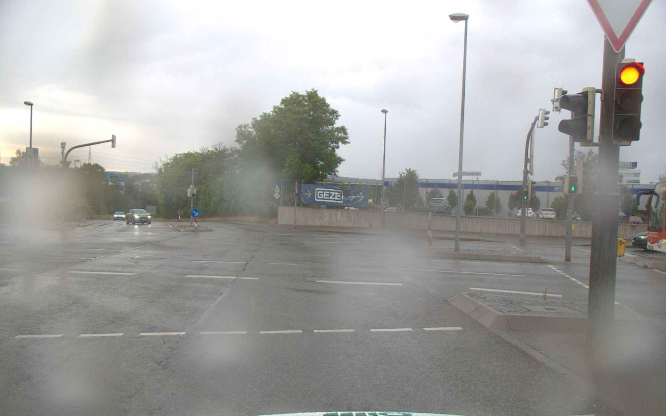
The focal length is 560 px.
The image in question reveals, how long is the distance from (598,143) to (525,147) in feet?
86.1

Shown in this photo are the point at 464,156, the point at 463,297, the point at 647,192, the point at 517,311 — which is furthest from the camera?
the point at 647,192

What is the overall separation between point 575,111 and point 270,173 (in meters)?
46.2

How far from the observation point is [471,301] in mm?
8673

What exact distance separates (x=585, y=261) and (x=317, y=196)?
1097 inches

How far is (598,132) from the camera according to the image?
6377 millimetres

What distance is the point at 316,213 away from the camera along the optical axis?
44086 millimetres

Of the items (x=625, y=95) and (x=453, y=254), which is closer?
(x=625, y=95)

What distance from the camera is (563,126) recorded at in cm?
641

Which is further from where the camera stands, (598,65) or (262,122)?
(262,122)

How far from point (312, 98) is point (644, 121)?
43.5 meters

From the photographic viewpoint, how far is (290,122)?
47.4 metres

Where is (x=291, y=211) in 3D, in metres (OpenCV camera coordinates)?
(-3.84, 0.56, 45.93)

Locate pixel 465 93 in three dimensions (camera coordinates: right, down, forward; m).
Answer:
(4.53, -3.77, 19.96)

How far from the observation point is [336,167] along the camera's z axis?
49.8 meters

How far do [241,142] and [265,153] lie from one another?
1705cm

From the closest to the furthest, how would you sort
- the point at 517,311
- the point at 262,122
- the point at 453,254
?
the point at 517,311, the point at 453,254, the point at 262,122

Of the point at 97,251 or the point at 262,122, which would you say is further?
the point at 262,122

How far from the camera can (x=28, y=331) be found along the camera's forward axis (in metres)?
6.82

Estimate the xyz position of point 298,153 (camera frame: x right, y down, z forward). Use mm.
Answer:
(-3481, -4280, 48694)

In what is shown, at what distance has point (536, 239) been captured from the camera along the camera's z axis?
31.8m

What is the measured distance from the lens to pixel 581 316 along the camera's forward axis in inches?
295

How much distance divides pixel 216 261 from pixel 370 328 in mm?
9546
